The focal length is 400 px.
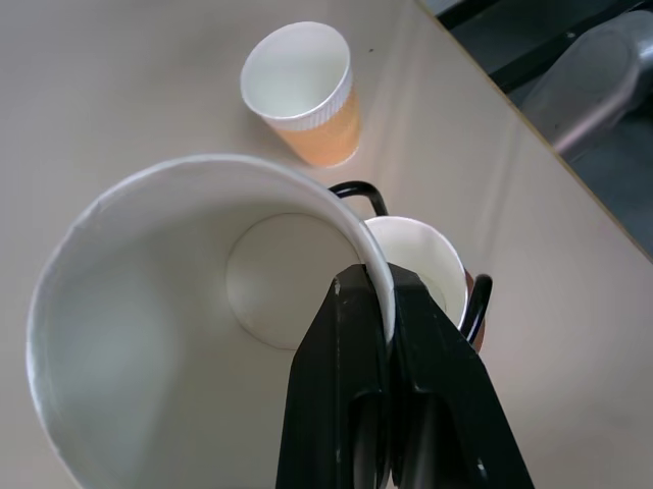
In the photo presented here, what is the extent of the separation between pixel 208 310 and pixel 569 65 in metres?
0.494

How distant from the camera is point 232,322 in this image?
15.3 centimetres

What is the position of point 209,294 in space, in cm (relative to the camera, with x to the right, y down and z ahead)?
(-4.2, 1.7, 14.5)

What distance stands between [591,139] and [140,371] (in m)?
0.556

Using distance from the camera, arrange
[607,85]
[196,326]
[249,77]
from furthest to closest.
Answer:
[607,85]
[249,77]
[196,326]

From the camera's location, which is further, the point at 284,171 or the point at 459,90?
the point at 459,90

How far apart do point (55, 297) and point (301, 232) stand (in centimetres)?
7.4

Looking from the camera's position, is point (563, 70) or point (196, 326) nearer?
point (196, 326)

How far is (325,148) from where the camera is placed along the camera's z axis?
0.288m

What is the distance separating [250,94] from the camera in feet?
0.841

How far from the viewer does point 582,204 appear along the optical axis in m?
0.265

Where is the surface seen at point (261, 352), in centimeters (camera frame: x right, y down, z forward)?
(-2.5, 4.0, 15.1)

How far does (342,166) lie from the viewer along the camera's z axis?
12.49 inches

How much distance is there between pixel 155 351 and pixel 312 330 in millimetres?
65

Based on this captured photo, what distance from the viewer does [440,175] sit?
0.295 m

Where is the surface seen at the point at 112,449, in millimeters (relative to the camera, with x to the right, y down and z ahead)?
(-44, 41, 81)

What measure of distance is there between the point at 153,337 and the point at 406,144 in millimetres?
246

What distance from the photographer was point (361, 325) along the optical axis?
0.218 feet

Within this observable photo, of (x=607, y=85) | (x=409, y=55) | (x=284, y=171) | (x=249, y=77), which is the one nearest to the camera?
(x=284, y=171)

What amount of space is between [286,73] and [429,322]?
0.244 meters

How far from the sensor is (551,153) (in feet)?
0.914

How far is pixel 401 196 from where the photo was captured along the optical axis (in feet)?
0.978

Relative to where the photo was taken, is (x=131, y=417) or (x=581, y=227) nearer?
(x=131, y=417)
